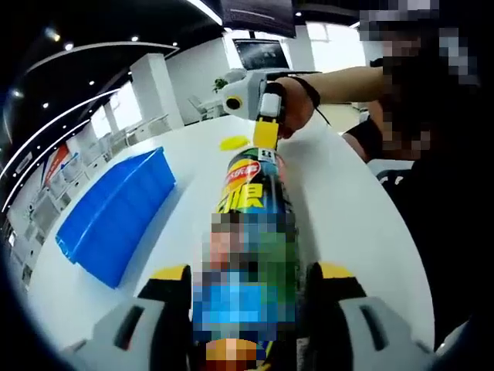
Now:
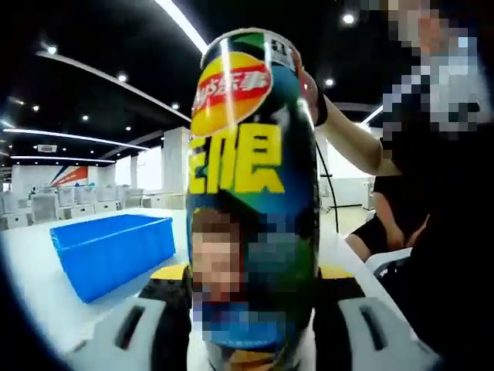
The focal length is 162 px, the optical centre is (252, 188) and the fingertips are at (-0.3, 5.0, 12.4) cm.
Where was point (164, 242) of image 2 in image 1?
[161, 175]
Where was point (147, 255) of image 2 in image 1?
[149, 198]
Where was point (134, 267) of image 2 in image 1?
[142, 217]
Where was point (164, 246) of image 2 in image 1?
[163, 180]
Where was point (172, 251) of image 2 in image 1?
[172, 181]
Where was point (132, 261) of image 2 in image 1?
[138, 213]
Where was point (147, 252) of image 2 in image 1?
[149, 194]
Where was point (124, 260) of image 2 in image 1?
[130, 216]
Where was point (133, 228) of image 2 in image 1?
[129, 175]
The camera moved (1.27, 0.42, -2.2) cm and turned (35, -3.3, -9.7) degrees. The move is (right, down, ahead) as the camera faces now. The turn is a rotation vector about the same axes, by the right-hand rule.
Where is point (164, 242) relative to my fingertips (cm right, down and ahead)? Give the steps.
Match in image 1: (161, 175)
Lens distortion: too large to triangulate
Depth by eye: about 24.5 cm
Right of the camera: about -15.5 cm
Down from the camera: about 9.5 cm
From the fingertips = (right, down, depth) - fingertips = (-15.5, 9.5, 24.5) - (-0.3, 5.0, 12.4) = (-15.2, 4.5, 12.1) cm
Between the fingers? no
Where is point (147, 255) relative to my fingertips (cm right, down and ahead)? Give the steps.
Match in image 1: (149, 198)
Lens distortion: too large to triangulate
Depth by eye: about 20.1 cm
Right of the camera: about -16.6 cm
Down from the camera: about 10.6 cm
From the fingertips = (right, down, depth) - fingertips = (-16.6, 10.6, 20.1) - (-0.3, 5.0, 12.4) = (-16.3, 5.6, 7.7) cm
Between the fingers? no
